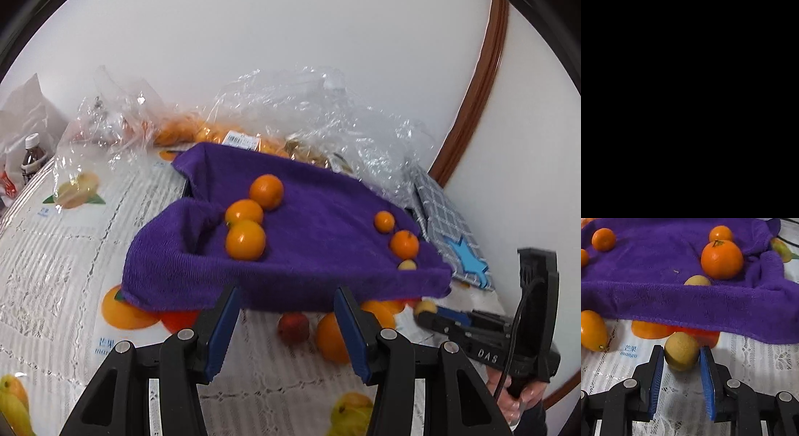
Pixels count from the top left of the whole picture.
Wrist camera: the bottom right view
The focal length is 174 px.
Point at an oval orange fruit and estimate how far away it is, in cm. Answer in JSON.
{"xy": [590, 330], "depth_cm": 13.5}
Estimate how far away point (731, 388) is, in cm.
7.4
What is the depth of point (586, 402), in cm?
6.2
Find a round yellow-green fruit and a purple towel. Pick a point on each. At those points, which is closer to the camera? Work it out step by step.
Round yellow-green fruit: at (682, 351), depth ≈ 10.8 cm
Purple towel: at (650, 250), depth ≈ 23.5 cm
Comparison: 10.8 < 23.5
Closer: round yellow-green fruit
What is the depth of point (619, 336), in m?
0.156
